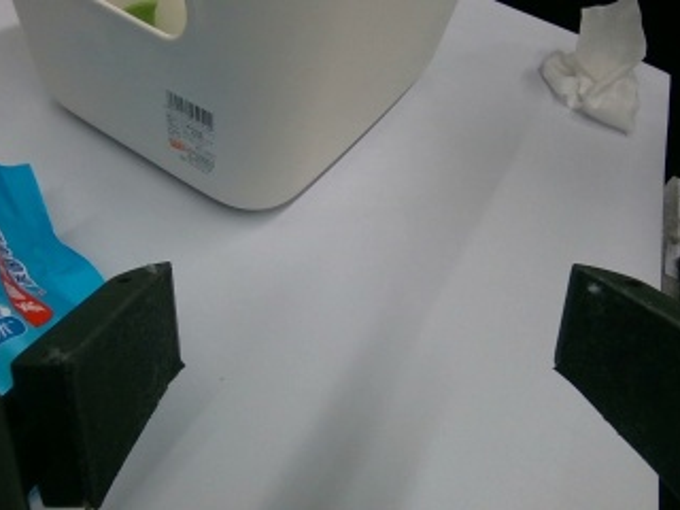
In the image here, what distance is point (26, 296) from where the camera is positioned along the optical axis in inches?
5.53

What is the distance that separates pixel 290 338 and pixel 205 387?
0.04 m

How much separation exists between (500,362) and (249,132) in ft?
0.51

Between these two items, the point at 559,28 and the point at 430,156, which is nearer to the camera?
the point at 430,156

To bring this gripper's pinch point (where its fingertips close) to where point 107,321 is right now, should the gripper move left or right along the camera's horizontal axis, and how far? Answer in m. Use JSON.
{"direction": "left", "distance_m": 0.042}

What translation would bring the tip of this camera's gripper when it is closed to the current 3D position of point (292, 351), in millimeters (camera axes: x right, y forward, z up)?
(-28, 87, -35)

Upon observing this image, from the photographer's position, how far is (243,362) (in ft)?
0.63

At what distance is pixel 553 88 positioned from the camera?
0.41m

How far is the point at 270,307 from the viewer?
213mm

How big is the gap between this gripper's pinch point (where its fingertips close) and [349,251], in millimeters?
130

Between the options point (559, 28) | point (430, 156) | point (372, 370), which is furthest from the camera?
point (559, 28)

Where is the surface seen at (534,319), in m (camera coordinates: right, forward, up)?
(0.101, 0.243, -0.034)

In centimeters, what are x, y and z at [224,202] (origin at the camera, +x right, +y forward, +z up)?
(-5.9, 23.1, 2.6)

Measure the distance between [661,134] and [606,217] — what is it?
0.15 m

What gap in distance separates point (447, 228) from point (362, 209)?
0.05 metres

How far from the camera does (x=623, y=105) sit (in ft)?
1.28

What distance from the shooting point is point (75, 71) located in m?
0.22

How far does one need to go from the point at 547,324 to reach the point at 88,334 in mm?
230

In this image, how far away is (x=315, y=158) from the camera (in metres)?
0.24

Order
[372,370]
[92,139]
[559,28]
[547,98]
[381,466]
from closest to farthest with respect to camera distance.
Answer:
[381,466], [372,370], [92,139], [547,98], [559,28]

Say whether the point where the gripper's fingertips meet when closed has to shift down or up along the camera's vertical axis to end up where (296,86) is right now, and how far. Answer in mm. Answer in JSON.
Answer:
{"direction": "up", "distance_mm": 73}

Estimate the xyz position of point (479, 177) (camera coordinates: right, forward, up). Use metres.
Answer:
(0.092, 0.308, 0.051)

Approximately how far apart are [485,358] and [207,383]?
12.8 centimetres

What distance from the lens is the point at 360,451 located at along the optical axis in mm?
181

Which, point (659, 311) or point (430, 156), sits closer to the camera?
point (659, 311)

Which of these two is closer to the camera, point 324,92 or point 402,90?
point 324,92

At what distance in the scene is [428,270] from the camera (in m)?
0.25
